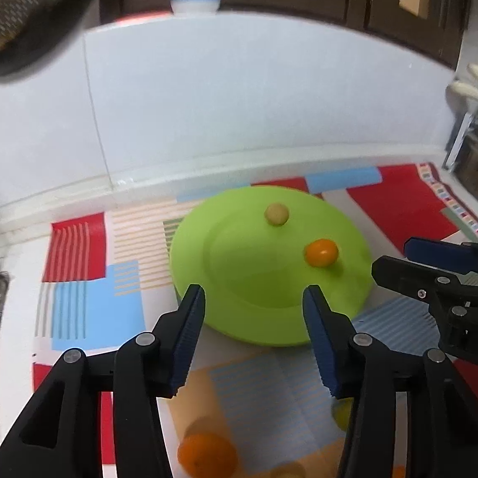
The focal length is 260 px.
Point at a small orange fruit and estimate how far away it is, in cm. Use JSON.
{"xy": [321, 252], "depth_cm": 25.8}
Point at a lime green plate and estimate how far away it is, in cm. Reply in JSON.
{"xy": [239, 301], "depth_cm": 23.6}
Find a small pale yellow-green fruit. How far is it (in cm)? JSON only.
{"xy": [277, 214], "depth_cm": 30.8}
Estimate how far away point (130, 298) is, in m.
0.234
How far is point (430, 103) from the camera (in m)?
0.388
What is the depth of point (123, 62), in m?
0.208
